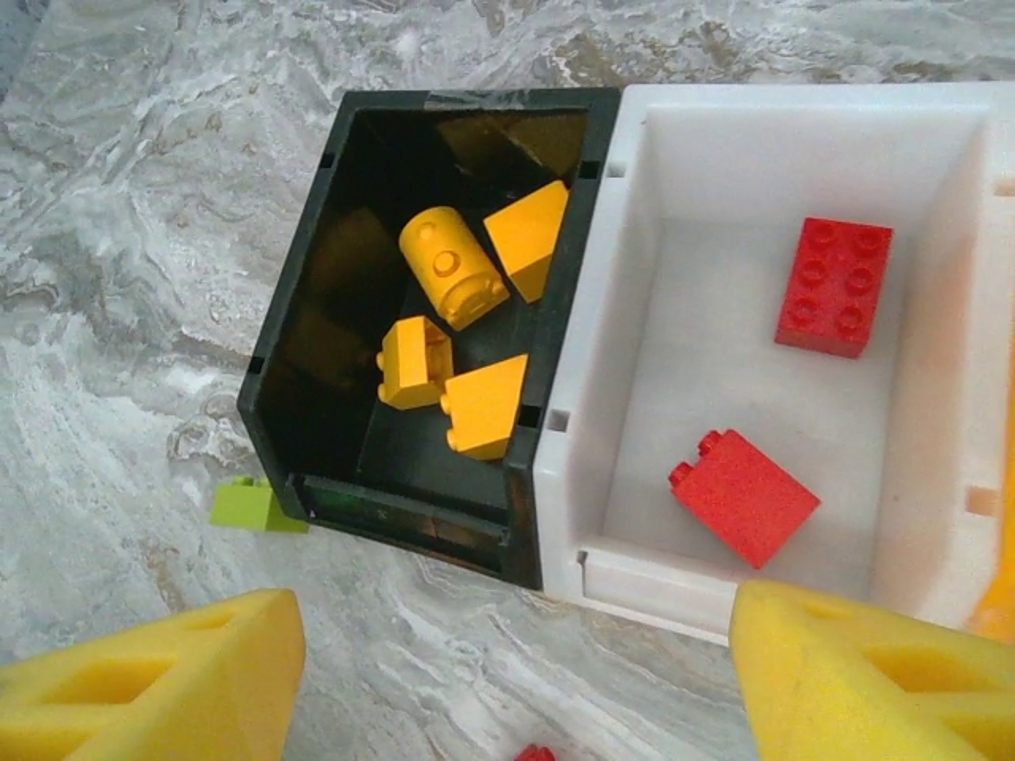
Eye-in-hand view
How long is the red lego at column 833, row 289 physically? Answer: 50mm.
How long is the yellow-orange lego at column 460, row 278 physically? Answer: 55mm.
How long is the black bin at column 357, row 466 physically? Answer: 181mm.
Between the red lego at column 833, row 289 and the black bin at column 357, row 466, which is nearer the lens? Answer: The red lego.
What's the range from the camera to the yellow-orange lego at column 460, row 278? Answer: 274mm.
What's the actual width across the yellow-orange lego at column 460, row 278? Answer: 32mm.
